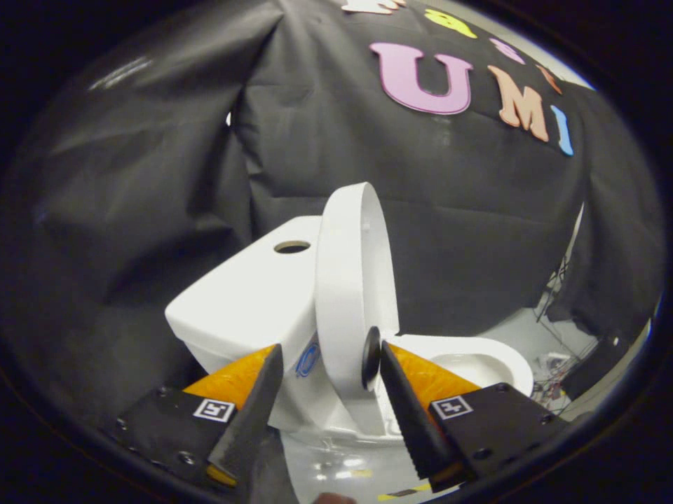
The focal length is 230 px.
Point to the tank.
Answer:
(246, 297)

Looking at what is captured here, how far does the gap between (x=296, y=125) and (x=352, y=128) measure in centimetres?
13.8

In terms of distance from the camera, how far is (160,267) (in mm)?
242

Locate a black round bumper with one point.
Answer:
[370,358]

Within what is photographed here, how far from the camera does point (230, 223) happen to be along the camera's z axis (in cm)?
40.6

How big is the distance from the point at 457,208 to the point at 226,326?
0.656m

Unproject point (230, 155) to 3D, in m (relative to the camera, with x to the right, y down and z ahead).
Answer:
(-0.227, -0.241, 0.417)

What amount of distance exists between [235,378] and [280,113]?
593 mm

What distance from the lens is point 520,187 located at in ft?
1.839

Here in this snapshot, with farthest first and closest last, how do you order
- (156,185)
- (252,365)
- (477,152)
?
(477,152)
(156,185)
(252,365)

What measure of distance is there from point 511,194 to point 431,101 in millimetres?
419

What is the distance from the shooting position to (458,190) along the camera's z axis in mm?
570

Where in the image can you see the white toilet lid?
[348, 280]

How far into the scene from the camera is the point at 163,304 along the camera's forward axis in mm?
241

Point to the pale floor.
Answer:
(358,465)

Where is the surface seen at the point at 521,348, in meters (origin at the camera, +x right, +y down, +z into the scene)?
(0.906, 0.528, 0.745)

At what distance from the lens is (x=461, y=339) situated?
0.469 m

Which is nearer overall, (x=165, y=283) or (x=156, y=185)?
(x=156, y=185)

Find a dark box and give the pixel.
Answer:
(596, 364)

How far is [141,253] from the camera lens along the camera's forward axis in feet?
0.685

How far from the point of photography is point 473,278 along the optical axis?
707mm

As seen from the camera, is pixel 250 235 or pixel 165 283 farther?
pixel 250 235
